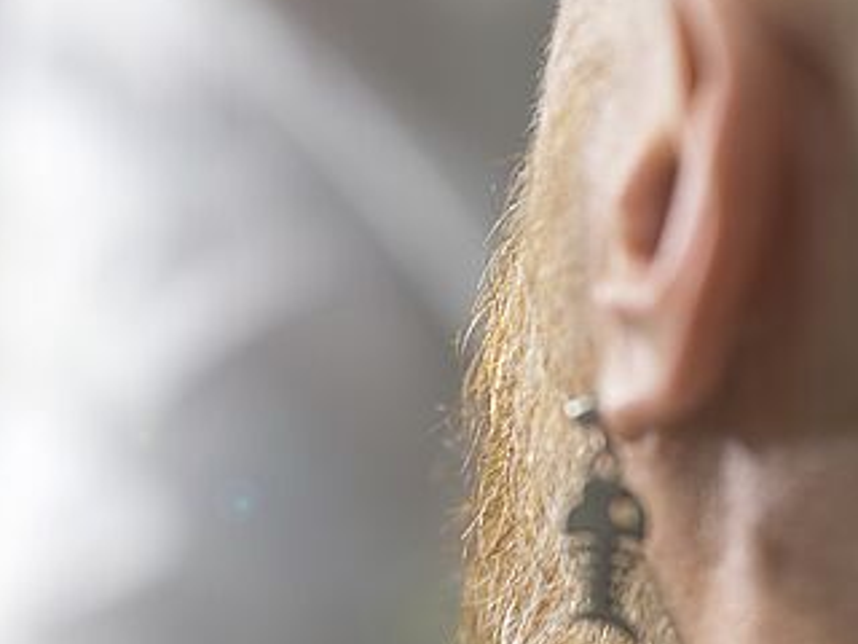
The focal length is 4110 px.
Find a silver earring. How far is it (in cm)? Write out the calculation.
Position in the image: (604, 527)
Opposite edges: (593, 398), (612, 629)
Apparent size = sqrt((612 - 593)^2 + (629 - 398)^2) = 232 px
True size ≈ 3.1 cm
Depth = focal length * true size / apparent size = 4110 * 3.1 / 232 = 54.9 cm
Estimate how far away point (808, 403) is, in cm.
53.7
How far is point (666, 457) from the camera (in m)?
0.547
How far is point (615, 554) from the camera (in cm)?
55.4
